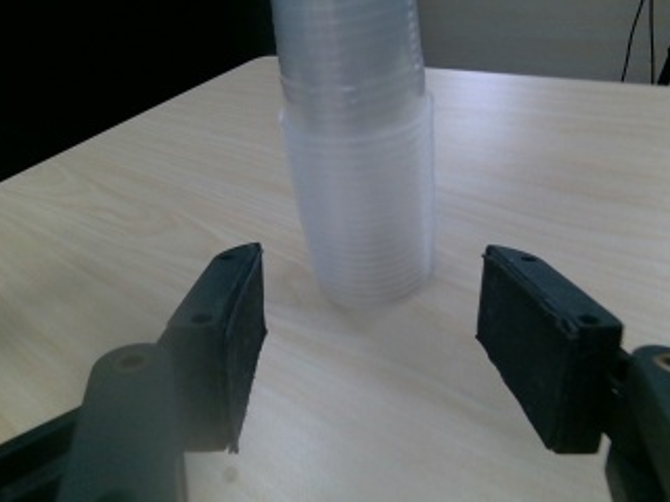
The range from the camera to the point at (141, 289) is 28.1 centimetres.
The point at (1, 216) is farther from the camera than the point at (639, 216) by 11.8 centimetres.
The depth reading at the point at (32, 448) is 6.1 centimetres.
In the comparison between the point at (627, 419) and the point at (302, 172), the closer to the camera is the point at (627, 419).
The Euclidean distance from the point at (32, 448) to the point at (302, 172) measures 16.6 centimetres.
